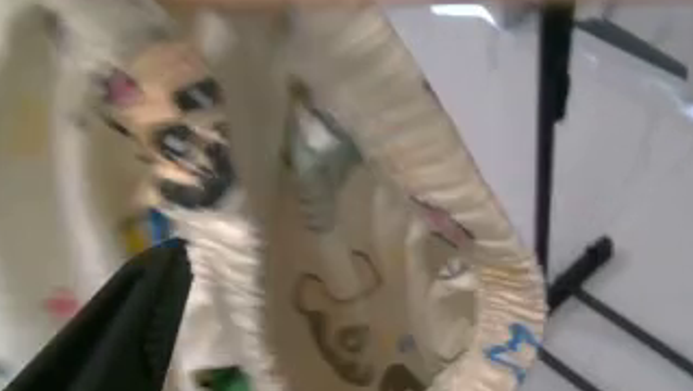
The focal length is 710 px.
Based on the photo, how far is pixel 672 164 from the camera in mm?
1417

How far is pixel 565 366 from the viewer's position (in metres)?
1.153

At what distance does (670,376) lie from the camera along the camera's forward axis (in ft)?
3.616

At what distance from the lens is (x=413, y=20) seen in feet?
6.270

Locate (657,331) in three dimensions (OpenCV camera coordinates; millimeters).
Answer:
(543, 236, 1163)

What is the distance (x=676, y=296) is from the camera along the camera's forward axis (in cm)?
120.4

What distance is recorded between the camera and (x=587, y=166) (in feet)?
4.789

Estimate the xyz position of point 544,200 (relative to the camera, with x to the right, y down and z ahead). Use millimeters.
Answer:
(290, 9, 1011)

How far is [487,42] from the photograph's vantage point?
1.797 metres

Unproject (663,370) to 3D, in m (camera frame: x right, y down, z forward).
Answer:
(0.534, 0.292, 1.111)

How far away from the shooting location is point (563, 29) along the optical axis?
0.805 m

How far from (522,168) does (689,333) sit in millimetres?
500

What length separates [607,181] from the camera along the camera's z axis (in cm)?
142.1

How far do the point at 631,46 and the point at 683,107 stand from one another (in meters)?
0.220
